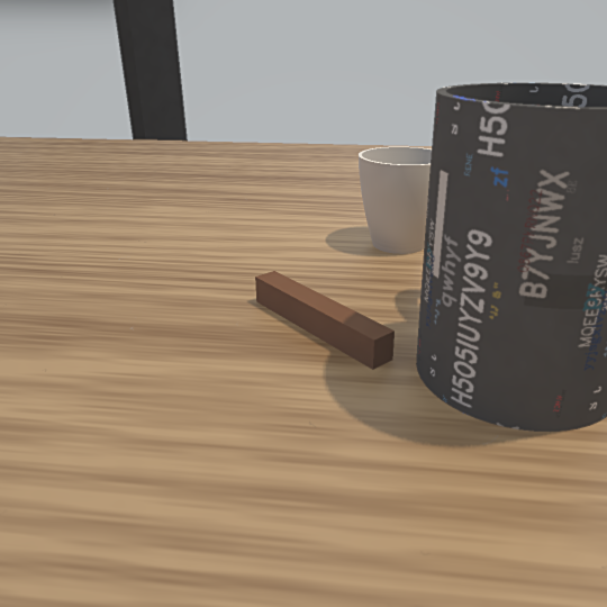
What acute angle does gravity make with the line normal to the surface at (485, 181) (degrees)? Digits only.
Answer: 90
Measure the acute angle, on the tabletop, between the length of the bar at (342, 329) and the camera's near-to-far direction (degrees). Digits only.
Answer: 38
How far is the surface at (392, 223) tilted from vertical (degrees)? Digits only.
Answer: 13
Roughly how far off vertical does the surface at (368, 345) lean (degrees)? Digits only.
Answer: 0
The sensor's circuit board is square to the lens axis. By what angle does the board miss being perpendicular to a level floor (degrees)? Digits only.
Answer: 26
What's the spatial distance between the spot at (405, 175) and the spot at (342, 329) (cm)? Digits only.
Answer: 11.7
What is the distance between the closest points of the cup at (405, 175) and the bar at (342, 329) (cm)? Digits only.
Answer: 8.1
